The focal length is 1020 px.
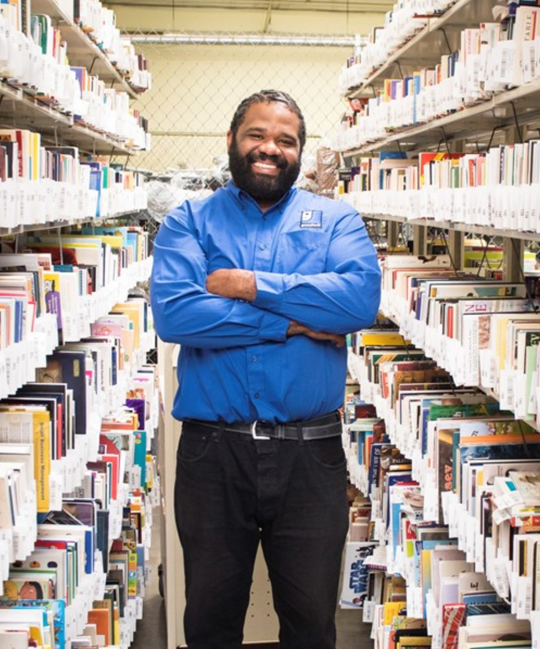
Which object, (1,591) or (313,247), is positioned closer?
(1,591)

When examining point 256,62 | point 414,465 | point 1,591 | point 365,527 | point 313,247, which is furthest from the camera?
point 256,62

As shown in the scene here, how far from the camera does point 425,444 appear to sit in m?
3.66

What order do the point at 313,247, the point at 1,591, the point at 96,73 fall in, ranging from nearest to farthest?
the point at 1,591, the point at 313,247, the point at 96,73

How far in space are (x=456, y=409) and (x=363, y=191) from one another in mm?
2853

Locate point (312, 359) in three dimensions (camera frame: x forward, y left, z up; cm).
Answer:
(303, -13, -11)

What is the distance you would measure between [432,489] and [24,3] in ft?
6.66

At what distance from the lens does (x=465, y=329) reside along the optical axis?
3.19m

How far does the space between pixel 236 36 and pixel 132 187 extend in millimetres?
4918

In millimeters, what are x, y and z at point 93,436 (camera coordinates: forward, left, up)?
(3536, 610, -387)

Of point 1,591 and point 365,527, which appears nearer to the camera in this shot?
point 1,591

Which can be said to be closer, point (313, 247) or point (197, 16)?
point (313, 247)

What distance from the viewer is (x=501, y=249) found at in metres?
7.00

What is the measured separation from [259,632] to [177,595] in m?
0.38

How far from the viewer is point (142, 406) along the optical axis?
5607 millimetres

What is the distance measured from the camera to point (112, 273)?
4834mm

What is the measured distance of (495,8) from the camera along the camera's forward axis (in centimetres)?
321

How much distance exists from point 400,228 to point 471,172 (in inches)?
175

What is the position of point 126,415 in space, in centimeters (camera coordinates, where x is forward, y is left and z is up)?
(520, 73, -46)

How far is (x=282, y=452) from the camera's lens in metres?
3.00

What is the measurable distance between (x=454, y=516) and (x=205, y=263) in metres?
1.11

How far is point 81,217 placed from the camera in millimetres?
4247

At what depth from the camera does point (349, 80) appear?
24.0 feet
